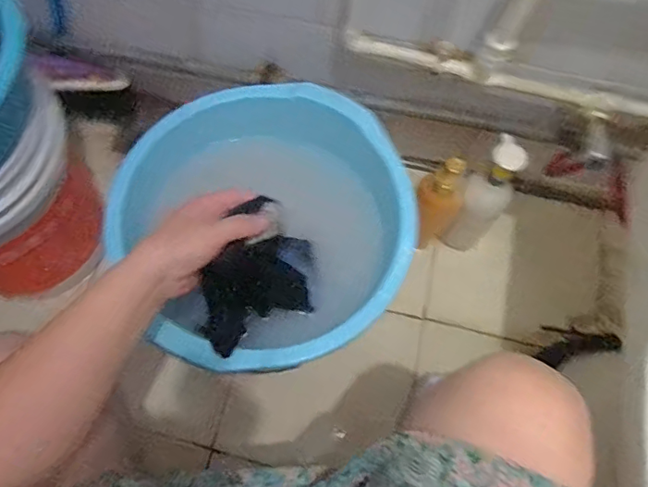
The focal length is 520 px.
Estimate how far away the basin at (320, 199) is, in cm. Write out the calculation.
Opposite edges: (104, 226), (418, 226)
Physical size ≈ 38.1 cm
Size in pixels = 418 − 104 = 314 px
Distance from the camera = focal length × physical size / size in pixels = 520 × 38.1 / 314 = 63.1 cm
